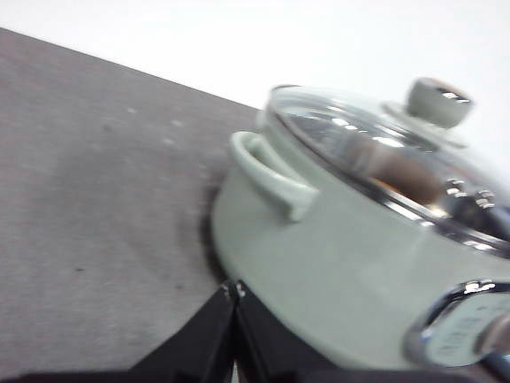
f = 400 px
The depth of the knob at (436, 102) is 0.28 meters.
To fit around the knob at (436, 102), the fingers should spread 0.03 meters.
